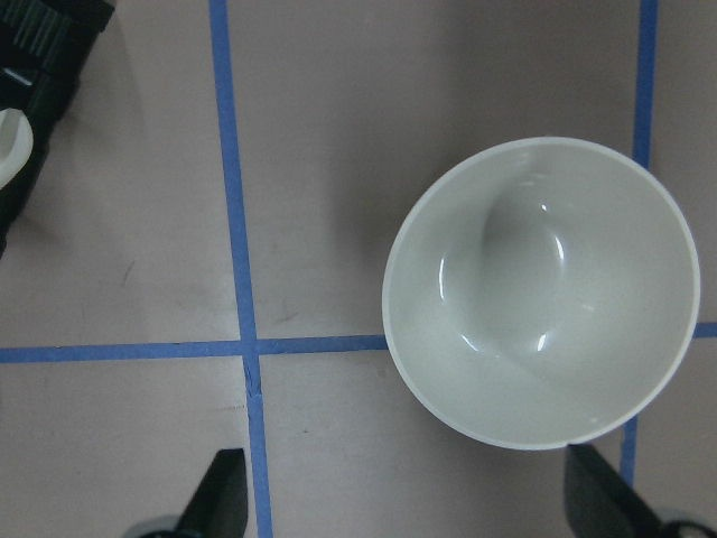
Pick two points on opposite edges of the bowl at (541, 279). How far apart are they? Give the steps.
Actual size ≈ 15.3 cm
Edges: (541, 138), (541, 448)
Apparent size = 448 - 138 = 310 px
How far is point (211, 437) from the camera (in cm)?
33.6
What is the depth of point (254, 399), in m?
0.331
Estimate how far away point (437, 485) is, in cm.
34.3
